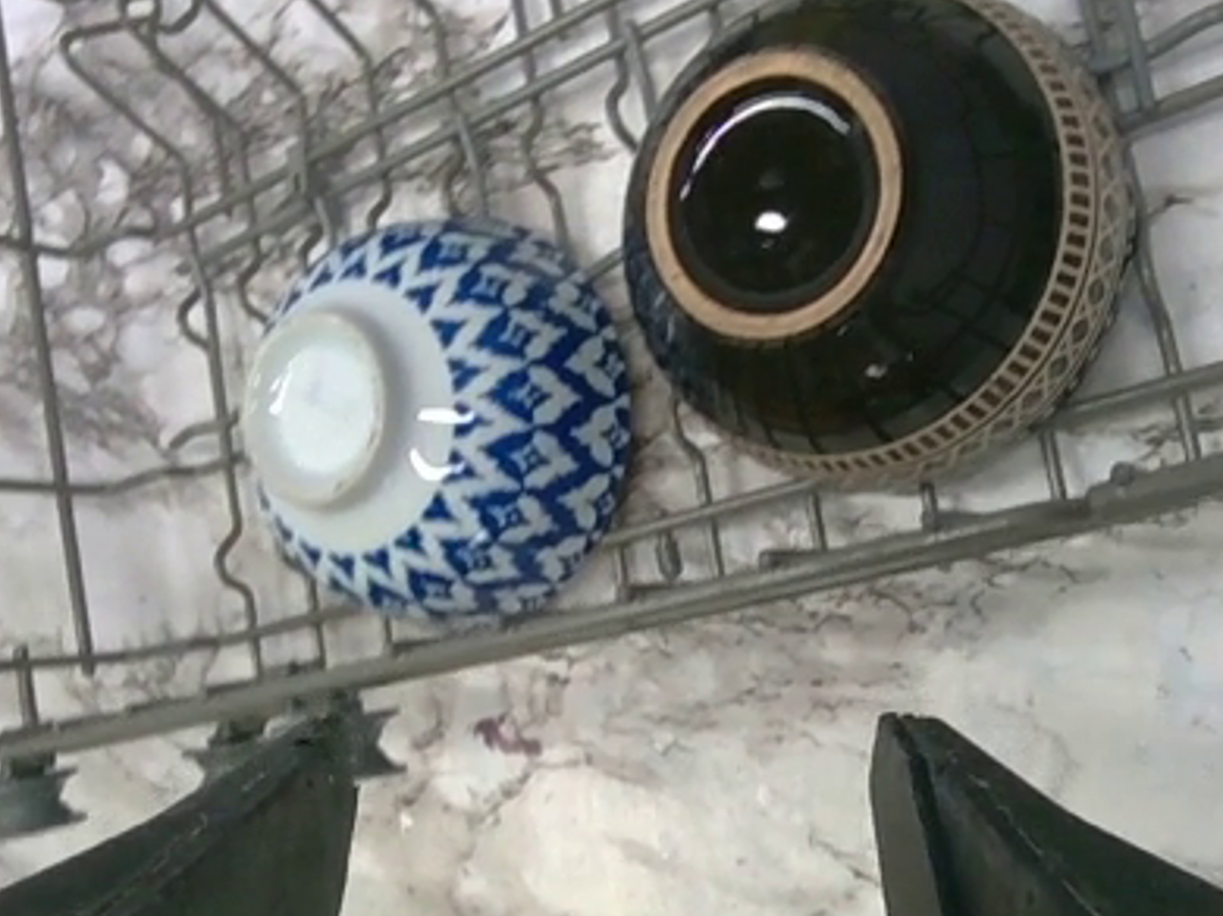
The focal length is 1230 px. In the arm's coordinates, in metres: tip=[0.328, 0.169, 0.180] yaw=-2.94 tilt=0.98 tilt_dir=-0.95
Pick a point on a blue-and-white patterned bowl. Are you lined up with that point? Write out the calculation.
Blue-and-white patterned bowl: pixel (440, 384)
Where the gripper would land if it went straight down: (1010, 657)
Error right in the picture ≈ -0.118 m
Error up in the picture ≈ 0.068 m
Picture right, in the arm's axes = (cos(yaw), sin(yaw)) = (cos(-2.94), sin(-2.94)) = (-0.980, -0.200)
Picture up, in the arm's axes = (-sin(yaw), cos(yaw)) = (0.200, -0.980)
Move = error right * picture right + error up * picture up = -0.118 * (-0.980, -0.200) + 0.068 * (0.200, -0.980) = (0.129, -0.043) m
New position = tip + move = (0.328, 0.169) + (0.129, -0.043) = (0.457, 0.126) m
Length of the move = sqrt(0.129^2 + (-0.043)^2) = 0.136 m
Lined up (within 0.02 m)? 0.136 >= 0.02, so no
